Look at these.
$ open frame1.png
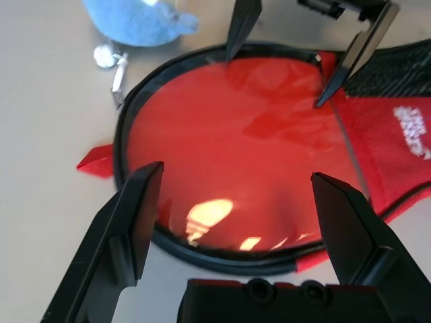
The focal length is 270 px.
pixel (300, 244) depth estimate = 158 millimetres.
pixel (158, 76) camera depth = 225 millimetres.
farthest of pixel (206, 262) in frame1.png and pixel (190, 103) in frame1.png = Pixel (190, 103) in frame1.png.
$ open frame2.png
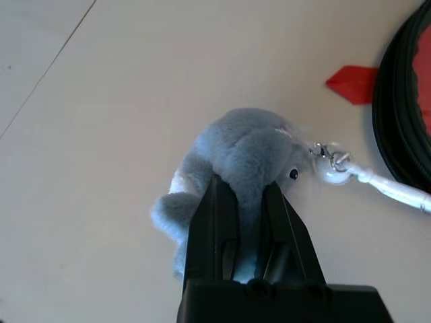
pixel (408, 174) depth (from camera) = 149 millimetres.
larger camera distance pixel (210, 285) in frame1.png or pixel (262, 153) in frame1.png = Pixel (262, 153) in frame1.png.
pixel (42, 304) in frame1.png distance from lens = 170 millimetres.
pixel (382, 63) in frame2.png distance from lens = 174 millimetres.
